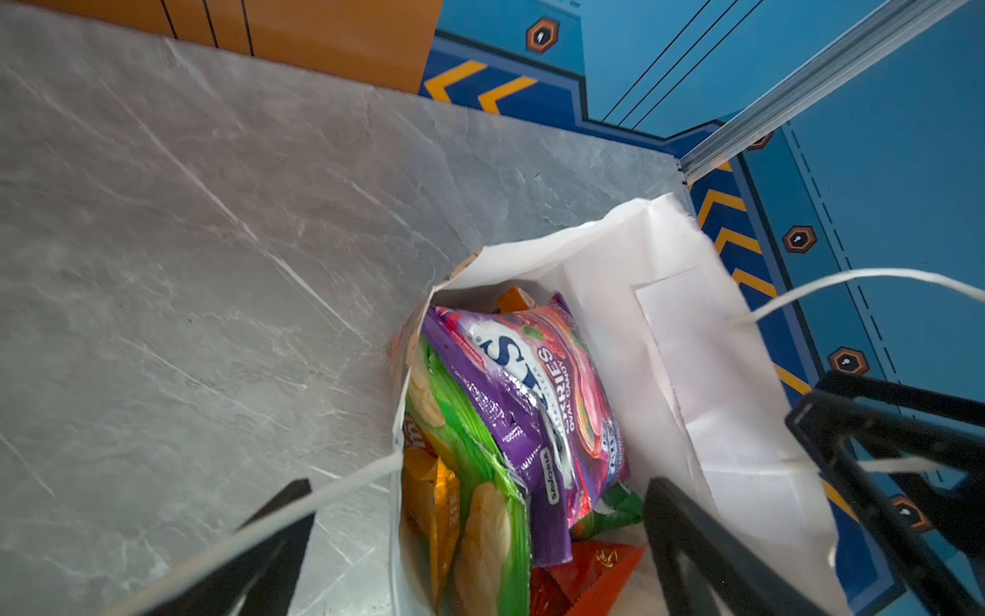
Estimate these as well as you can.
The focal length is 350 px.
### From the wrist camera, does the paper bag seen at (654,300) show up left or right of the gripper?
right

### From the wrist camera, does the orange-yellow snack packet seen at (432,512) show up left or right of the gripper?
left

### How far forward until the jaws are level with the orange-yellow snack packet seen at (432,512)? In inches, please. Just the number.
2.3

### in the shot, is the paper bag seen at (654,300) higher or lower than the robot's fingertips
higher

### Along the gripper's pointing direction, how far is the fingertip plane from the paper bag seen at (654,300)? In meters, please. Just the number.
0.117

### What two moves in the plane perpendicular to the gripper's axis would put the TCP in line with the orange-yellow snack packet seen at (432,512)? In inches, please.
1.0 to the left; 3.6 down

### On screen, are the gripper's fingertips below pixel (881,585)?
no

